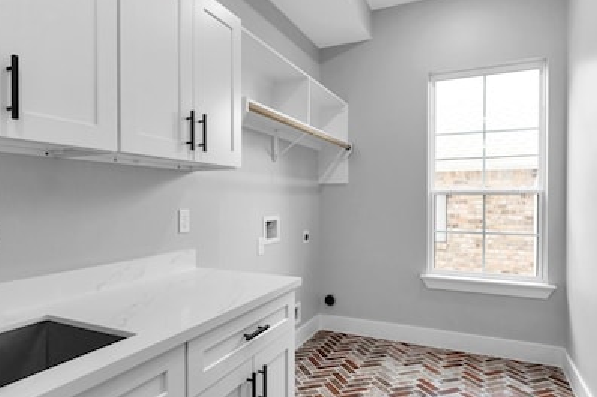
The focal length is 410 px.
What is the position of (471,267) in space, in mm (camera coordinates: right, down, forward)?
(1521, 610, 3626)

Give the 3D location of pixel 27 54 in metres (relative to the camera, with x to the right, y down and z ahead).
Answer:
(-0.78, -0.41, 1.16)

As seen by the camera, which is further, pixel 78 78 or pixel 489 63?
pixel 489 63

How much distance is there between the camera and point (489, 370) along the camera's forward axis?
3200 mm

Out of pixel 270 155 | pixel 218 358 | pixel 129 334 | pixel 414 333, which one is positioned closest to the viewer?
pixel 129 334

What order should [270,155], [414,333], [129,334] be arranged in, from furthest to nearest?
[414,333], [270,155], [129,334]

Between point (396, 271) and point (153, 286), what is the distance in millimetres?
2549

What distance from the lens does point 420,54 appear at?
376 centimetres

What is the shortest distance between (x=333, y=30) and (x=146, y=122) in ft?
8.63

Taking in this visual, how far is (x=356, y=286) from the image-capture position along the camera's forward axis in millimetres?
4005

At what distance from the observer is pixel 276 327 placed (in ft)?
6.15

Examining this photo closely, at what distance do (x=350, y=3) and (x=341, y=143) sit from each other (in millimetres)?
1136

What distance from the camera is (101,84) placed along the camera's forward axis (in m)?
1.39

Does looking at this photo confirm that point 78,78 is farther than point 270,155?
No

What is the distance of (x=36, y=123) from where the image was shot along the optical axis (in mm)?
1185

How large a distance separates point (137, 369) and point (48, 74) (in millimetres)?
906

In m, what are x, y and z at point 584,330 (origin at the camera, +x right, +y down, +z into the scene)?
(1.86, 0.86, 2.70)

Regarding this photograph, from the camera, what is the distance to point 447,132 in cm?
374

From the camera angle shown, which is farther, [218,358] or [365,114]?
[365,114]

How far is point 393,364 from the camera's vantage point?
3291 mm

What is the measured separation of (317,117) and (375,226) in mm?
1217

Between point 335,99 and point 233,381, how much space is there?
285cm

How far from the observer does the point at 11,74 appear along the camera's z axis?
1.12m
